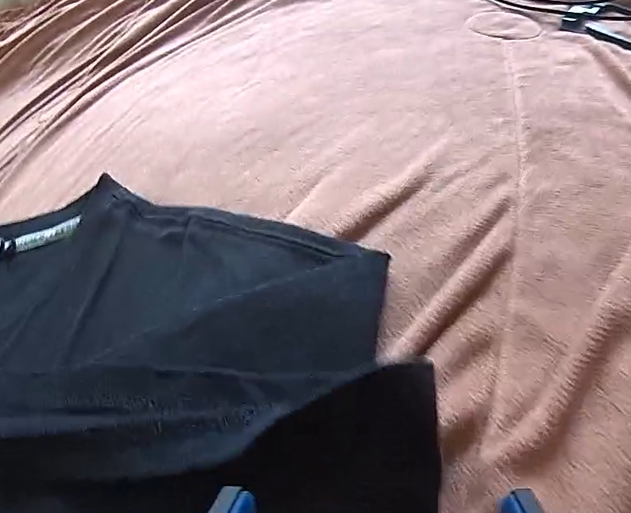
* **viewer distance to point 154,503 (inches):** 5.7
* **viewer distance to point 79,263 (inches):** 9.8
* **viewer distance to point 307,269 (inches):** 7.8
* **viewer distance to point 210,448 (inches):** 5.9
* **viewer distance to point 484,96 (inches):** 10.8
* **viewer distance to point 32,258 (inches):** 10.7
